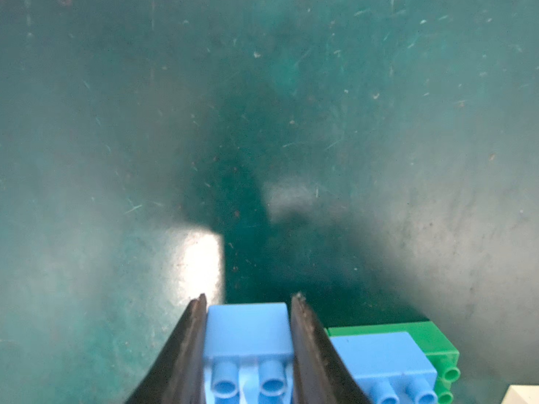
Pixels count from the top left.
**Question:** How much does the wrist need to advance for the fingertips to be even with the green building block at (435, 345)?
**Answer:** 1.5 cm.

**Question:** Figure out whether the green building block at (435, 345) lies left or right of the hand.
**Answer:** Right.

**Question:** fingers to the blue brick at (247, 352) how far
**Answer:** 1.5 cm.

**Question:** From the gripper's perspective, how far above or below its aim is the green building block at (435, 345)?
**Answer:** Down: 4.2 cm.

